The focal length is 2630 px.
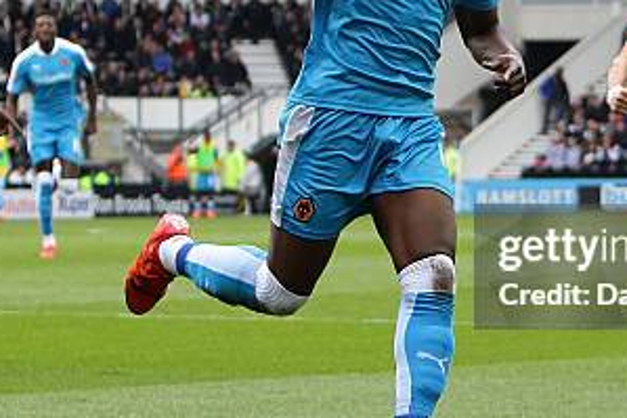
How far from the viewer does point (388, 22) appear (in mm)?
9714

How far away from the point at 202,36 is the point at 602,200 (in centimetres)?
2292

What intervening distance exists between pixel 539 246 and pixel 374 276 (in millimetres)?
8815

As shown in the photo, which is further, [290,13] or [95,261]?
[290,13]

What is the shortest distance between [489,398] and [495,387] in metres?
0.67

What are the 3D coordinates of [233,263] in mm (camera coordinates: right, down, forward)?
(-315, 215, 10402)

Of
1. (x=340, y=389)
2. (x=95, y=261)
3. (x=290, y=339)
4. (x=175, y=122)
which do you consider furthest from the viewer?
(x=175, y=122)

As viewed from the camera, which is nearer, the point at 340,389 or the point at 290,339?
the point at 340,389

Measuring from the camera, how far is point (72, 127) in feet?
99.2

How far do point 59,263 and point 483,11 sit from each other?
19.6 m

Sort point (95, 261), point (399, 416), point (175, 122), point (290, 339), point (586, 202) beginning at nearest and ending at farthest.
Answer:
point (399, 416) → point (290, 339) → point (95, 261) → point (586, 202) → point (175, 122)

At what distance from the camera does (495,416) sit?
12525 millimetres

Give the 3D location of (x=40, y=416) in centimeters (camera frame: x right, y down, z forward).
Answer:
(-127, 97, 1233)

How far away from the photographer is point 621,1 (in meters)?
70.0

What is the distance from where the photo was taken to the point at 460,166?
5852 centimetres

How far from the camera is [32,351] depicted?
54.8ft

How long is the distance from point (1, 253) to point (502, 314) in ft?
45.6

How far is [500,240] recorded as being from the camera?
60.8 ft

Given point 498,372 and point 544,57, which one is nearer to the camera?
point 498,372

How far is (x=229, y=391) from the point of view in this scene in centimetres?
1388

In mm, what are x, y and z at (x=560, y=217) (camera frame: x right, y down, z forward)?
(1664, 57, 17657)

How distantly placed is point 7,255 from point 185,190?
70.1 feet

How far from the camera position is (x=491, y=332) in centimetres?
1894
